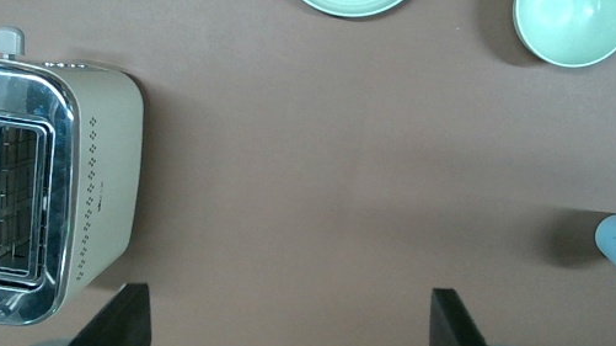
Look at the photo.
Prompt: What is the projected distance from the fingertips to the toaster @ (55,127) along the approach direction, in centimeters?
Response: 27.2 cm

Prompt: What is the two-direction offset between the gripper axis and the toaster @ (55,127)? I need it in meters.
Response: Left: 0.232 m / up: 0.044 m

